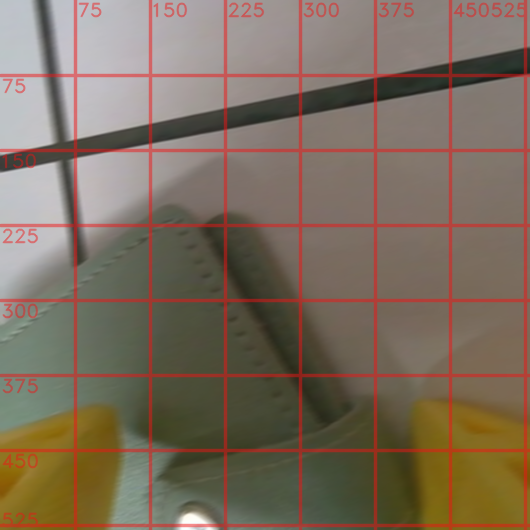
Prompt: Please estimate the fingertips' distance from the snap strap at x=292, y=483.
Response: approx 1.1 cm

